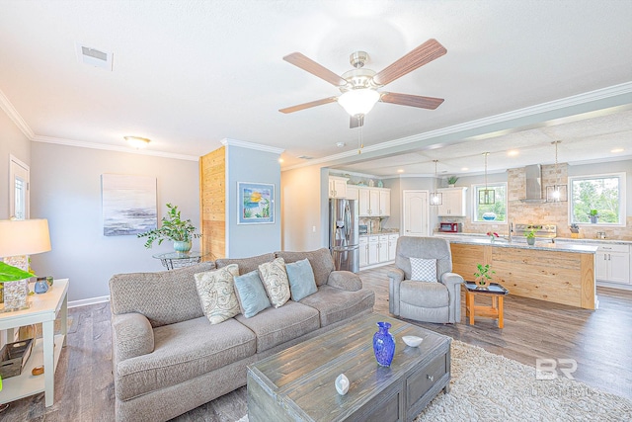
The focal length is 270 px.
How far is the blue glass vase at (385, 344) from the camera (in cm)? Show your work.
Edge pixels: (383, 321), (383, 366)
True span ≈ 29.3 cm
Apparent span = 366 − 321 = 45 px
Depth = focal length × true span / apparent span = 270 × 29.3 / 45 = 175.8 cm
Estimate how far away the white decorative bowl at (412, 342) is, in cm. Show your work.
Edge pixels: (401, 338), (422, 341)
True span ≈ 15.5 cm
Apparent span = √((422 − 401)² + (341 − 338)²) = 21 px
Depth = focal length × true span / apparent span = 270 × 15.5 / 21 = 199.3 cm
